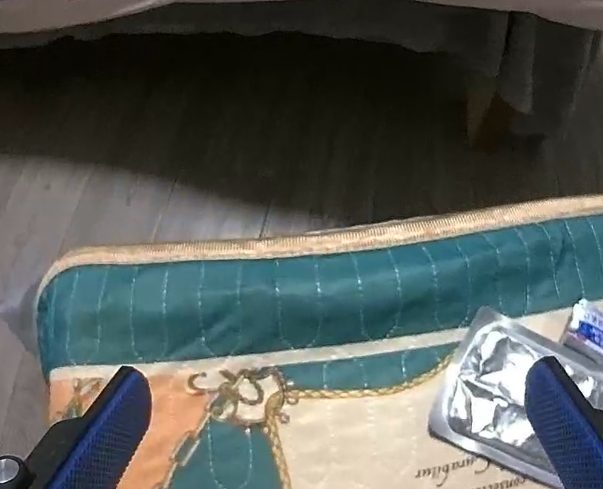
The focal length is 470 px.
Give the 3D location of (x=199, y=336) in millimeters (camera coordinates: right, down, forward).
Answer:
(-50, 44, 222)

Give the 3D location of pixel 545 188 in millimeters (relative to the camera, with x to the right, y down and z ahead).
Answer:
(308, -70, 540)

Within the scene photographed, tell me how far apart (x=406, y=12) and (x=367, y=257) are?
0.900 feet

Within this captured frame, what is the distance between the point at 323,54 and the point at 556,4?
407 mm

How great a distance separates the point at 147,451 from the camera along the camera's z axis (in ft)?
0.656

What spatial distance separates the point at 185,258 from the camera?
239 millimetres

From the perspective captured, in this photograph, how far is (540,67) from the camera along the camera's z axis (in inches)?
15.63

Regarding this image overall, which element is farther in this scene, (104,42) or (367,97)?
(104,42)

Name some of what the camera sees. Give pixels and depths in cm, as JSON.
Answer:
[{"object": "blister pack", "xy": [493, 391], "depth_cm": 20.5}]

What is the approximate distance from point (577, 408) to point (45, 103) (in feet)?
2.411

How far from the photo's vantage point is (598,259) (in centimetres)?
23.9

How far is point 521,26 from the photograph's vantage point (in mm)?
353

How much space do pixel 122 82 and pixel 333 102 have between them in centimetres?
31.0

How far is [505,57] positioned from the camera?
38.6cm

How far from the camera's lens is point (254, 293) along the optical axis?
0.225 meters

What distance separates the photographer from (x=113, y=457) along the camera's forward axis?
0.299 feet

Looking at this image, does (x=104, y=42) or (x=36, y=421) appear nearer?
(x=36, y=421)

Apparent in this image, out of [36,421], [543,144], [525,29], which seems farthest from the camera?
[543,144]
